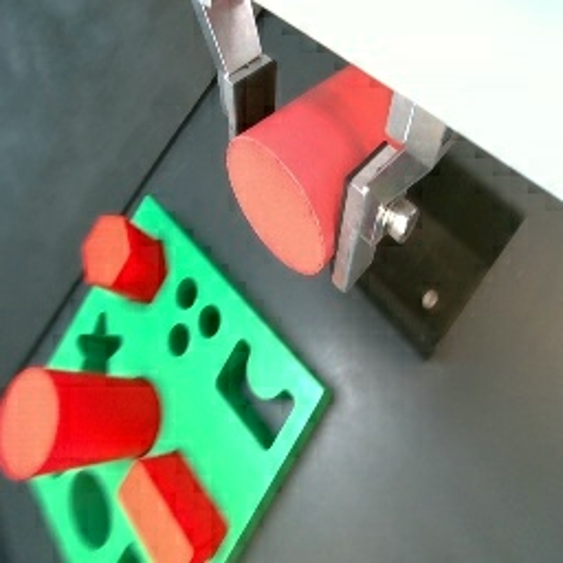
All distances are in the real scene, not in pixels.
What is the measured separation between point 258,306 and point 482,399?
7.87 inches

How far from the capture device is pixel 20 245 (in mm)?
387

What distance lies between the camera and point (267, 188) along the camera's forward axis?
136 mm

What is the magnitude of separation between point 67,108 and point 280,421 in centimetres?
33.3

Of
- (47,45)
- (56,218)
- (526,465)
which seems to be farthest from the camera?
(56,218)

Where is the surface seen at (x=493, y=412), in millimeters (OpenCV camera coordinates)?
(168, 74, 263)

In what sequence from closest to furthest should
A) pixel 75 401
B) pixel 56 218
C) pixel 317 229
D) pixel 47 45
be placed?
1. pixel 317 229
2. pixel 75 401
3. pixel 47 45
4. pixel 56 218

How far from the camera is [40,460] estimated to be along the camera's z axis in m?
0.20

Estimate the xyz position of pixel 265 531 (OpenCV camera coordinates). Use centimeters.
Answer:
(-0.9, 16.2, 29.9)

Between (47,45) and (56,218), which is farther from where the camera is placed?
(56,218)

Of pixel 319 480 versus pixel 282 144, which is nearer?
pixel 282 144

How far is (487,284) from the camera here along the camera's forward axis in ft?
0.92

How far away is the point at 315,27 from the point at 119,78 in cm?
36.5

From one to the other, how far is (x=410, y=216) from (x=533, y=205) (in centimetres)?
24.6

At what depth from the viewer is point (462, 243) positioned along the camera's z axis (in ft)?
0.94

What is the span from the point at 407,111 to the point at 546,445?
25.3cm

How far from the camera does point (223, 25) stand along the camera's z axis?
12.9cm

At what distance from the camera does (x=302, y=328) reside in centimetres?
32.2

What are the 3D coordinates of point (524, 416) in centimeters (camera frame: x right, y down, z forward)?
(18.8, 7.5, 25.6)

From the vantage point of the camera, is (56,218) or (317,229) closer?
(317,229)

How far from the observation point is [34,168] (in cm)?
37.3

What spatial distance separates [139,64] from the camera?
1.242 feet

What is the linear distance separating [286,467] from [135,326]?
168mm
